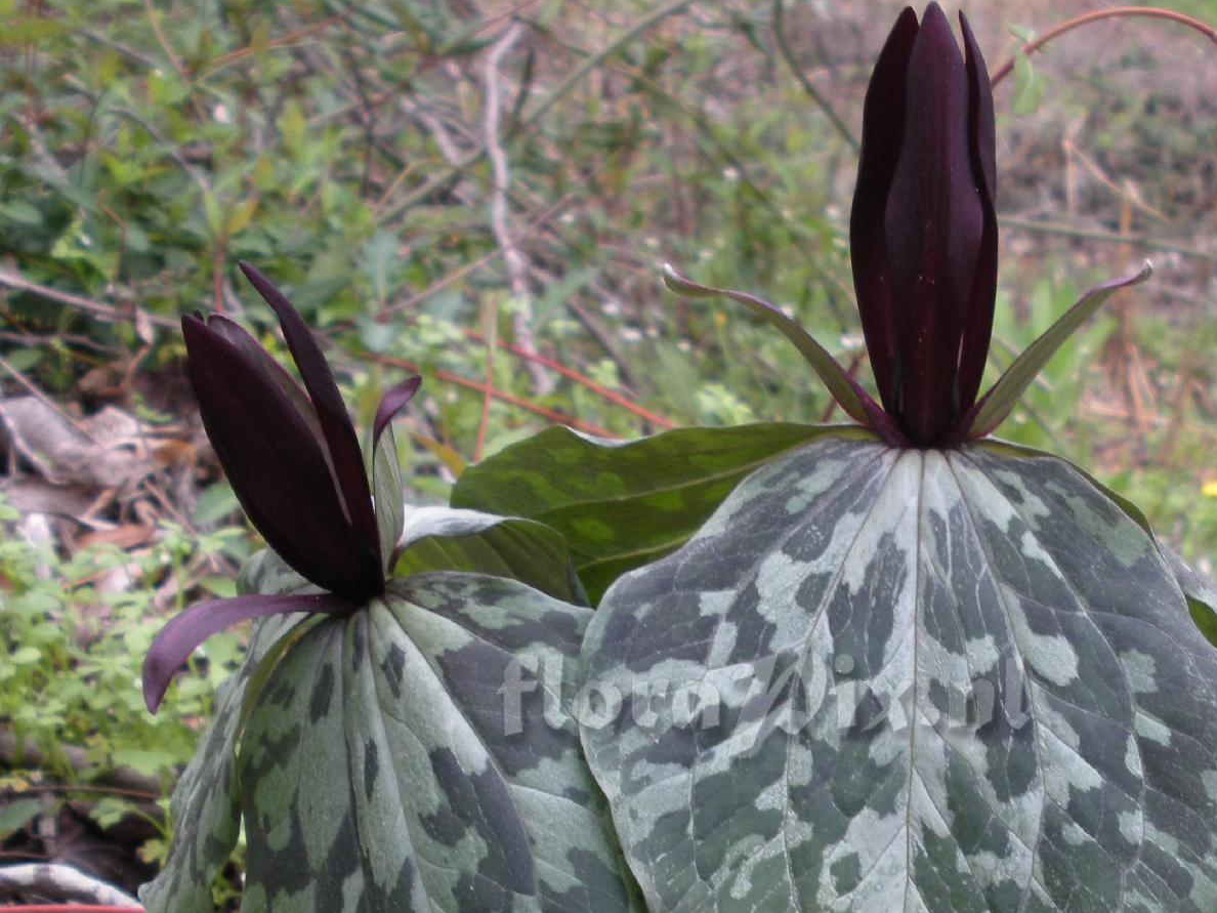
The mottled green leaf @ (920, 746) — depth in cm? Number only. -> 26.3
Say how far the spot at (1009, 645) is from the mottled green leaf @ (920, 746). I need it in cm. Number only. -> 2.3
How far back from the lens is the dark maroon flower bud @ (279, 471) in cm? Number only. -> 27.4
